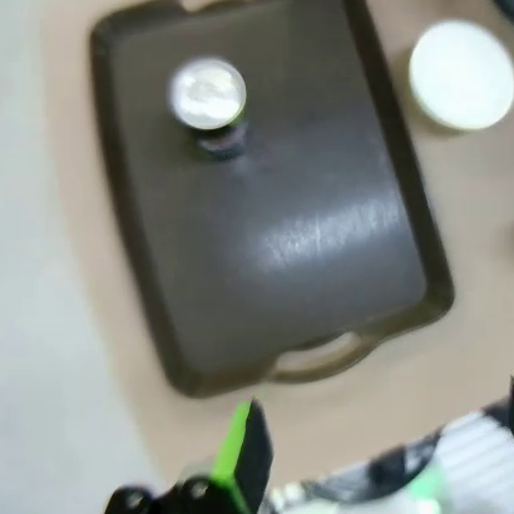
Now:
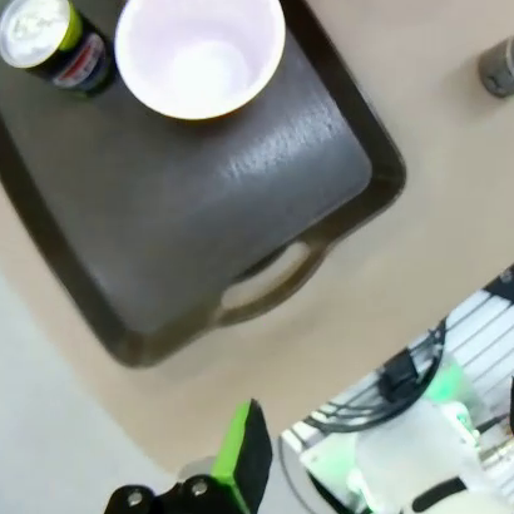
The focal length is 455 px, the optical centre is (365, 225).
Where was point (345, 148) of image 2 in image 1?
[409, 265]
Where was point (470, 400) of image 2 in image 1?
[444, 500]
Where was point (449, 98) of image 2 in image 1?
[498, 246]
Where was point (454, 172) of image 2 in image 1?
[488, 307]
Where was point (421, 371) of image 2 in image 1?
[409, 466]
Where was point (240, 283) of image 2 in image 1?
[295, 352]
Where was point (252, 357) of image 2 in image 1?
[285, 416]
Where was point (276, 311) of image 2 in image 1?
[318, 383]
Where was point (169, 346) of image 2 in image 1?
[222, 387]
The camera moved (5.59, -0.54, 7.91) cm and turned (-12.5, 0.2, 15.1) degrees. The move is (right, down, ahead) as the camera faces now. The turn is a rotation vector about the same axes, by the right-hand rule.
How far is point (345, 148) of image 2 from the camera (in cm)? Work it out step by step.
Same point in image 1: (409, 265)
Lens distortion: small
Without the rotation = (409, 265) rotated by (12.5, -0.2, -15.1) degrees = (404, 154)
Disparity in x = 404 - 345 = 59 px
Pixels from centre = 404 - 365 = 39 px
Depth = (focal length × move right - pixels from centre × move ahead) / disparity = (455 × 5.59 - 39 × 7.91) / 59 = (2543.45 - 308.49) / 59 = 2234.96 / 59 = 37.9 cm
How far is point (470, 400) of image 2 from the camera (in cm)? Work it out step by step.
Same point in image 1: (444, 500)
Lens distortion: too large to triangulate
Depth ≈ 57.3 cm
